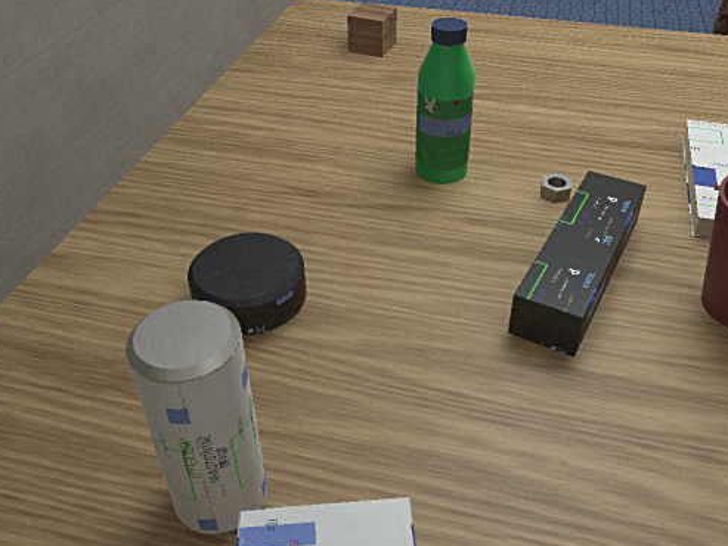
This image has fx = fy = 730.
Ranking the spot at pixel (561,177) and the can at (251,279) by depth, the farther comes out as the spot at pixel (561,177).
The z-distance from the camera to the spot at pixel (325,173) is 0.695 metres.
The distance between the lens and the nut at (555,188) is 0.646 metres.
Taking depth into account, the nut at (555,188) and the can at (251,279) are 0.290 metres apart.
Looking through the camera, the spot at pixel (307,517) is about 0.262 metres away.
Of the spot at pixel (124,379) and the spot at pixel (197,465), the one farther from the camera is the spot at pixel (124,379).
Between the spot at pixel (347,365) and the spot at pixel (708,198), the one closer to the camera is the spot at pixel (347,365).
